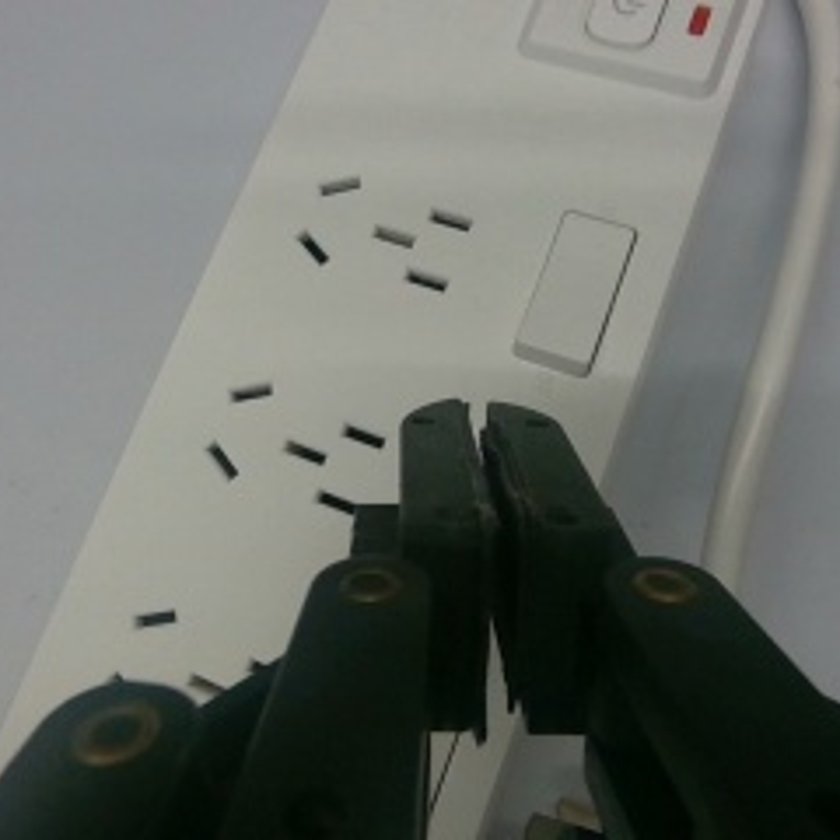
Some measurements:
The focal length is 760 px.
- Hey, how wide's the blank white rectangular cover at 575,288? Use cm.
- Around 1.4 cm, I'd say.
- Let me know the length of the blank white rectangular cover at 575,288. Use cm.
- Approximately 2.9 cm.
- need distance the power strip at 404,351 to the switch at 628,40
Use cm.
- My estimate is 7.3 cm.
